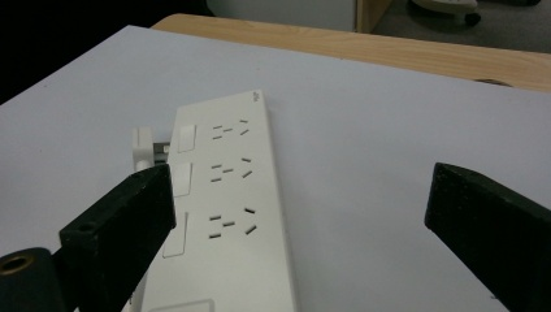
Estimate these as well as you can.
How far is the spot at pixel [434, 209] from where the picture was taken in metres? 0.091 m
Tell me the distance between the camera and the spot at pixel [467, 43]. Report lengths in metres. 1.303 m
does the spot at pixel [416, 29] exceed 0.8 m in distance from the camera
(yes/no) yes
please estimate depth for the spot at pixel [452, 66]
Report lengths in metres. 0.309 m
